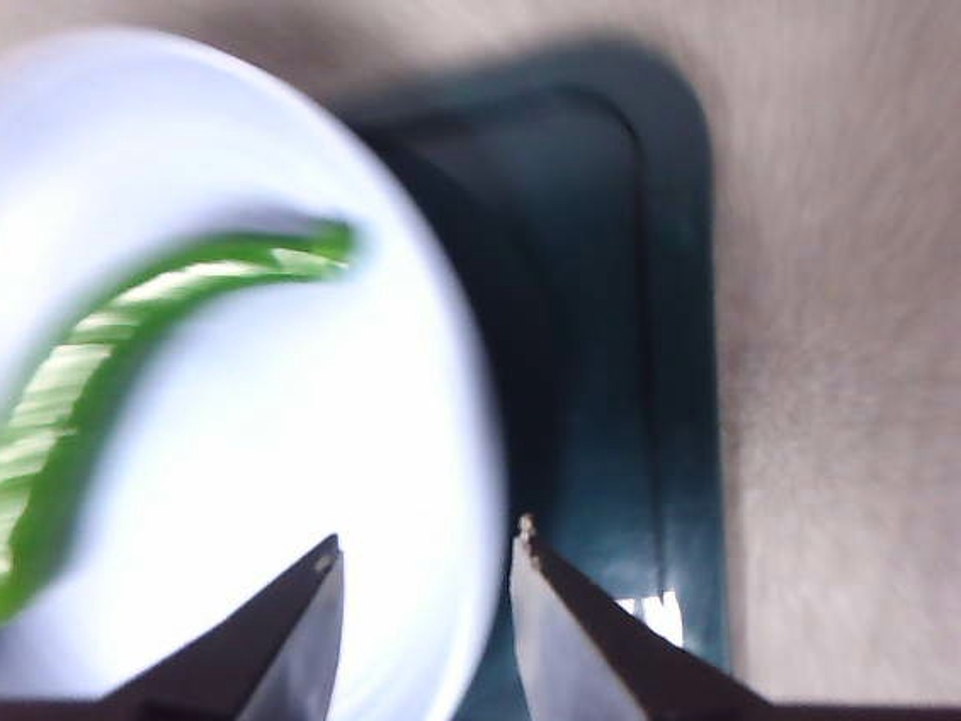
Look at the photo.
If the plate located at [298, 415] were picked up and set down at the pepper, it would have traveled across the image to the left.
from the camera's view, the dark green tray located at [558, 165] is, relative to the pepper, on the right.
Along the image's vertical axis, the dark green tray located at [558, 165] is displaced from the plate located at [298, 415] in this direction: up.
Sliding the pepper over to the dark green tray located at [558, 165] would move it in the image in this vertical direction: up.
